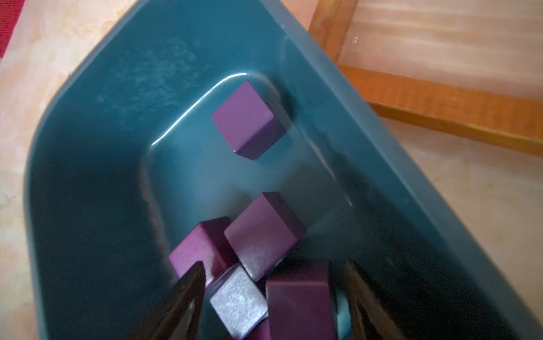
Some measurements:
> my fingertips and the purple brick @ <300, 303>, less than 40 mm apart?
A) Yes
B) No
A
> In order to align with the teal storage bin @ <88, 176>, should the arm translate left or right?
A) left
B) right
A
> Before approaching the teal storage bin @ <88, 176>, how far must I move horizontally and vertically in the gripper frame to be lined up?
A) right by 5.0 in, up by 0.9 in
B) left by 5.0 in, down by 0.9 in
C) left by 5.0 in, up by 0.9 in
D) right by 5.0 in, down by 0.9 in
C
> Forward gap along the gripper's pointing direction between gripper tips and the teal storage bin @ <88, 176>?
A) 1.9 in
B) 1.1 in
A
